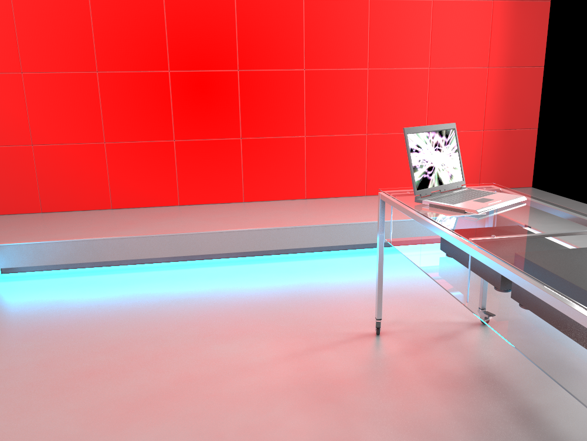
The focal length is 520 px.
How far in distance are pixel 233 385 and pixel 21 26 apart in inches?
116

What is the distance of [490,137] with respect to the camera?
14.2ft

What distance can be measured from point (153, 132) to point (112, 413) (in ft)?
7.94

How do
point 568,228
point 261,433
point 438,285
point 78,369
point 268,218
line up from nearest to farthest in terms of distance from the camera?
1. point 568,228
2. point 261,433
3. point 78,369
4. point 438,285
5. point 268,218

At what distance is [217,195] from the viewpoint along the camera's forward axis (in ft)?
13.3

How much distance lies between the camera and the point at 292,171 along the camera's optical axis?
4107 millimetres

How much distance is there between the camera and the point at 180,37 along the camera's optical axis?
12.2ft

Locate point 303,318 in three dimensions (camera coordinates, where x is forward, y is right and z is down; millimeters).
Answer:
(2621, 50, 494)

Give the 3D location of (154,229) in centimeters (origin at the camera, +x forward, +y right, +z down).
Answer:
(337, -90, 6)

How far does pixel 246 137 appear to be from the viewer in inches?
157

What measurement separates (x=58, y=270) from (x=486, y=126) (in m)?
3.43

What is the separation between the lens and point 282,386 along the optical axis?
6.68 feet

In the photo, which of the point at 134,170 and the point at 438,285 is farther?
the point at 134,170

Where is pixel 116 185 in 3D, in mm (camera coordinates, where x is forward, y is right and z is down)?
(3906, -1326, -264)

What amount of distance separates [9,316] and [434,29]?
350 centimetres

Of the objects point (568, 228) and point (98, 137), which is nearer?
point (568, 228)

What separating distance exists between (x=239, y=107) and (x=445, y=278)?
8.31 feet

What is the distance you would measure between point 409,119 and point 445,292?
174 cm

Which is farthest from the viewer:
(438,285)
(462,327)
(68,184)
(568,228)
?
(68,184)

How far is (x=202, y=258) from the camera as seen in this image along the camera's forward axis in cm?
354

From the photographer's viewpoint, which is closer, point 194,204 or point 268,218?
point 268,218

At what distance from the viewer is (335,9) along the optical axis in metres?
3.86

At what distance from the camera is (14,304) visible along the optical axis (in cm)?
285
